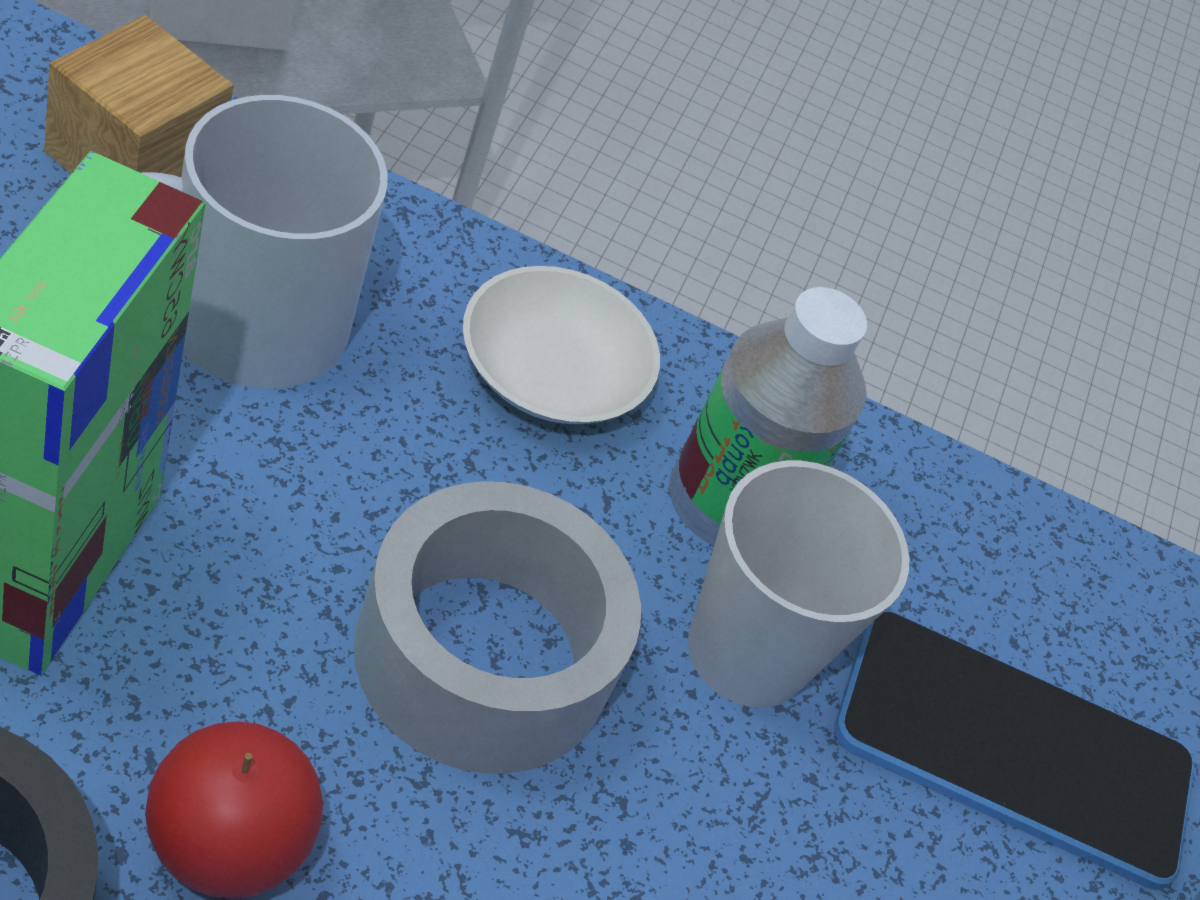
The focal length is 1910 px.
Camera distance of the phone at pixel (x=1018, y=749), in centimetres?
80 centimetres, roughly.
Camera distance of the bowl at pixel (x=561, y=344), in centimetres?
87 centimetres, roughly.
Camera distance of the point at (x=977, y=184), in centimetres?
246 centimetres, roughly.
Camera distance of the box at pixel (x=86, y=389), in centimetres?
60 centimetres, roughly.
